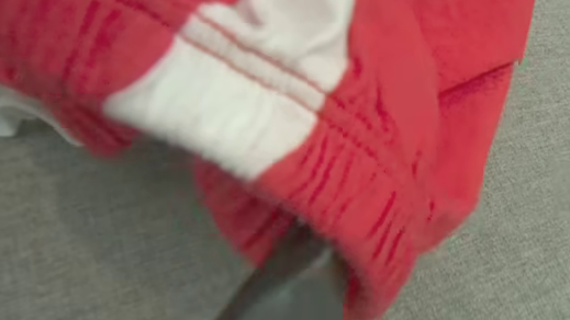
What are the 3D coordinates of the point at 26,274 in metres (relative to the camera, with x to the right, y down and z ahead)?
(-0.057, 0.026, 0.146)

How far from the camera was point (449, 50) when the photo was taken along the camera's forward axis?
116mm

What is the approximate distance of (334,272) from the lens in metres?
0.088

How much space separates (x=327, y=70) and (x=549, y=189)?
13.1 cm

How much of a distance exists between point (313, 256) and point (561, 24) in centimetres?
22.0

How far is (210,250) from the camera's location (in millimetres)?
150

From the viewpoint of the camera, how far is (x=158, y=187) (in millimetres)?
157

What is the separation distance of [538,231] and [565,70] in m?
0.096

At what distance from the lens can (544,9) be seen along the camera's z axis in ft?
0.799

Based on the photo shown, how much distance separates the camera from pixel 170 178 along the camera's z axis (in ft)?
0.520

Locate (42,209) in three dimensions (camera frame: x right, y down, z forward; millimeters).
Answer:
(-57, 12, 153)

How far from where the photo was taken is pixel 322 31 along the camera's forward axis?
0.083 metres

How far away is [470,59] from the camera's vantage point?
11.8cm

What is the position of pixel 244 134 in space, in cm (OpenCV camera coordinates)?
(-0.5, -0.3, 7.8)

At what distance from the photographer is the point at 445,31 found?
115 mm

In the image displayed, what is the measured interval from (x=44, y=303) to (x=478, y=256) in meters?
0.111

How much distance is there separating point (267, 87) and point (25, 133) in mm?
105
